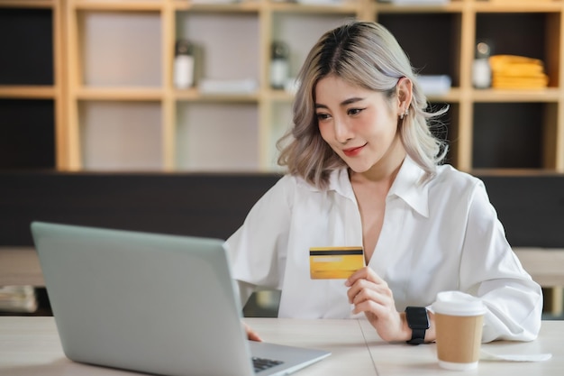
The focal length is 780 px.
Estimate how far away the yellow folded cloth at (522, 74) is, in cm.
367.0
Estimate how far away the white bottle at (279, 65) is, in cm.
371.9
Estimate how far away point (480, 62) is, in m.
3.662
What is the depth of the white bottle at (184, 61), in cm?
372.7
